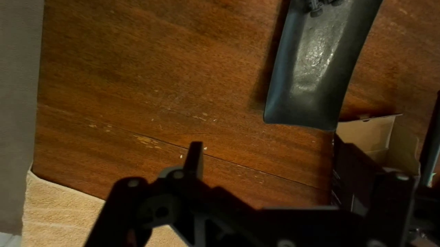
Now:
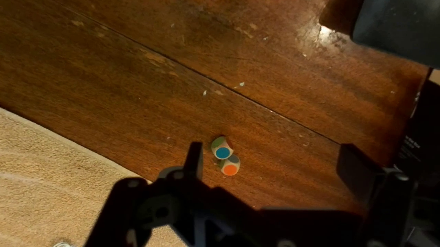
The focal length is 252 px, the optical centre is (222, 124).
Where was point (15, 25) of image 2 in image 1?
[55, 132]
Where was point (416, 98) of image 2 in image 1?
[332, 143]
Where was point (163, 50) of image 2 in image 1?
[149, 135]
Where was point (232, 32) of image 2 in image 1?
[191, 119]
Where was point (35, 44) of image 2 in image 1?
[67, 140]
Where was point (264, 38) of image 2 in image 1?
[214, 120]
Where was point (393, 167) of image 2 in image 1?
[332, 191]
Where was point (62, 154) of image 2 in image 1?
[89, 206]
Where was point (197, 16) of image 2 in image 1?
[167, 113]
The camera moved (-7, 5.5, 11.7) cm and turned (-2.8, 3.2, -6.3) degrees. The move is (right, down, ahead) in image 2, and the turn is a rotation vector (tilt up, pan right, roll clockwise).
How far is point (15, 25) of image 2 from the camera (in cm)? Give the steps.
Match in image 1: (55, 132)
Lens distortion: small
Without the rotation = (55, 132) rotated by (2.8, -3.2, 6.3) degrees = (35, 100)
Shift in y = 100 - 25 = 75 px
Pixels from centre = 100 - 124 = -24 px
Depth = (focal length * move down - pixels from centre * move ahead) / shift = (252 * 5.5 - (-24) * 11.7) / 75 = (1386 - (-280.8)) / 75 = 1666.8 / 75 = 22.2 cm
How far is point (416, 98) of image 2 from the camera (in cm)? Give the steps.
Match in image 1: (332, 143)
Lens distortion: small
Without the rotation = (332, 143) rotated by (2.8, -3.2, 6.3) degrees = (313, 141)
Shift in x = 313 - 416 = -103 px
Pixels from centre = 313 - 222 = 91 px
Depth = (focal length * move right - pixels from centre * move ahead) / shift = (252 * (-7) - 91 * 11.7) / (-103) = (-1764 - 1064.7) / (-103) = -2828.7 / (-103) = 27.5 cm
